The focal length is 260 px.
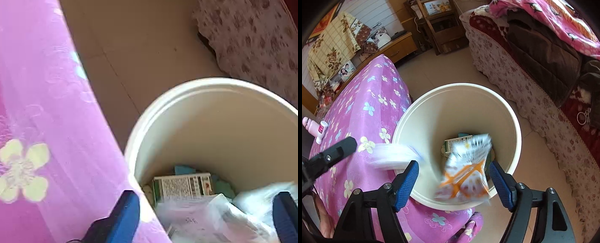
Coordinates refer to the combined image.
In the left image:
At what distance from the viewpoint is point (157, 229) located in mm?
135

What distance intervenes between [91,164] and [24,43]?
11.9 centimetres

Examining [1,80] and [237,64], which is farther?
[237,64]

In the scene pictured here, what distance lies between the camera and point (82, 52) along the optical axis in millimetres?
809

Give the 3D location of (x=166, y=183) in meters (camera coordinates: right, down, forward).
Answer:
(0.028, 0.105, 0.439)

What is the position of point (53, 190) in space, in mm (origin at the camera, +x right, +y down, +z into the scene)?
(-54, 36, 135)

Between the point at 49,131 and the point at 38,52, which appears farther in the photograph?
the point at 38,52

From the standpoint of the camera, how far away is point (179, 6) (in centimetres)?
103.0

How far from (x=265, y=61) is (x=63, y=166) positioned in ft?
2.06

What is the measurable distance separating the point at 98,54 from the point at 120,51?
0.242 feet

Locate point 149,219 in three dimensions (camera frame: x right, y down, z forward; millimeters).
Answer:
(-1, 54, 137)

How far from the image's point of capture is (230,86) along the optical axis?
31.6cm

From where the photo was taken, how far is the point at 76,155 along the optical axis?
14.9cm

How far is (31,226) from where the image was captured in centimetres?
12.2

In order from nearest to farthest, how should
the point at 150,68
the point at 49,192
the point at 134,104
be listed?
the point at 49,192 < the point at 134,104 < the point at 150,68

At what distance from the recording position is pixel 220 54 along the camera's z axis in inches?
32.45

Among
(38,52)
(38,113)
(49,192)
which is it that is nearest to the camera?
(49,192)

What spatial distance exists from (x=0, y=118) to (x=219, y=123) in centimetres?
29.6

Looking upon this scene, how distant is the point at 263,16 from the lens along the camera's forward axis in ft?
1.91

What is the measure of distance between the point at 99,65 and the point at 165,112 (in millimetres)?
552

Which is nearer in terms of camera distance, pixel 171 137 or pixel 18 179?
pixel 18 179

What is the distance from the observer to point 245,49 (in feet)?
2.26

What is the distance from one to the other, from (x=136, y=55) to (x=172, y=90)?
1.895 ft
